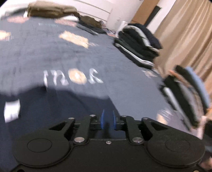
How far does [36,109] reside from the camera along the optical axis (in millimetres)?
141

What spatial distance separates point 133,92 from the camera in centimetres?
35.8

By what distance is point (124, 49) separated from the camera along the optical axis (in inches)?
28.60

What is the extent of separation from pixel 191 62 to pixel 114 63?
1.220m

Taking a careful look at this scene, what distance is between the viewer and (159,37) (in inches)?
52.73

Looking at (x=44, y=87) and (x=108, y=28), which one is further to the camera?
(x=108, y=28)

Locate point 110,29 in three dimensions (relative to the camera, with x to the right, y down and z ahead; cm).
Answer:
(1.9, -109.0, 163.8)

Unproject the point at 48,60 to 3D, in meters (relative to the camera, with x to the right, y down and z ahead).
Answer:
(-0.189, -0.085, 0.264)

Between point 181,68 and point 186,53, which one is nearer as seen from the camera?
point 181,68

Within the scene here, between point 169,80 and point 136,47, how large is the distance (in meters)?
0.346

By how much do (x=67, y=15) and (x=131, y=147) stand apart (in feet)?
4.289

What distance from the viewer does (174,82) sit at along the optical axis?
1.541 ft

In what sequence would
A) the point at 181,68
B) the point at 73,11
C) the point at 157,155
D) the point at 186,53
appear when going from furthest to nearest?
the point at 186,53, the point at 73,11, the point at 181,68, the point at 157,155

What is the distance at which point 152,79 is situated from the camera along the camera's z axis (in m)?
0.574

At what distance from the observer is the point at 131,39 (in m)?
0.701

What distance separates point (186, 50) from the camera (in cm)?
101.0

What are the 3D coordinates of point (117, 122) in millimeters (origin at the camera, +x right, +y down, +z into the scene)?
(9, 37, 99)

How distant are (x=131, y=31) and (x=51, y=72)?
694 mm

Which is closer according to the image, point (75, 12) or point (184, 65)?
point (75, 12)

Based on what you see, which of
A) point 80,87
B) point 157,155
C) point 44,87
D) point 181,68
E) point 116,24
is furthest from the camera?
point 116,24

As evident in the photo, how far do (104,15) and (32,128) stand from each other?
1752mm

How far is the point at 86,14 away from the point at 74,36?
0.978m

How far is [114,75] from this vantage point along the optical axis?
1.248 ft
